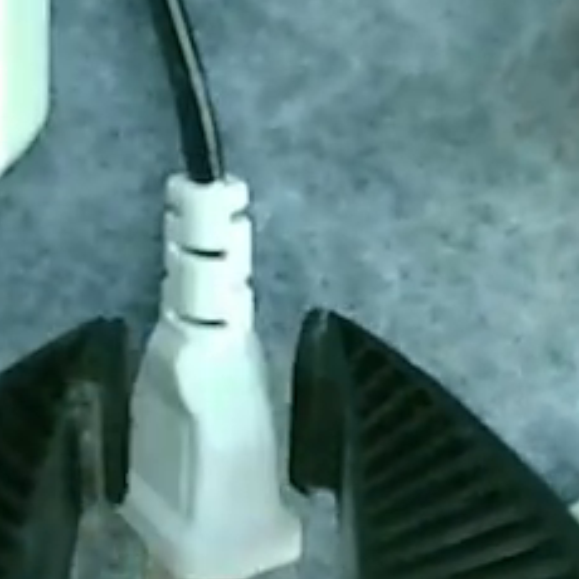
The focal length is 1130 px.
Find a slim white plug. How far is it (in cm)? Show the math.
Position in the image: (207, 507)
Endpoints: (131, 440), (272, 417)
Size in pixels = √((272 - 131)² + (440 - 417)²) = 143 px
Physical size ≈ 1.5 cm
Distance from the camera = focal length × physical size / size in pixels = 1130 × 1.5 / 143 = 11.9 cm
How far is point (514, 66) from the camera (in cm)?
12.5
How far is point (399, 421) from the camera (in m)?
0.109
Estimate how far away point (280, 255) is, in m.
0.130
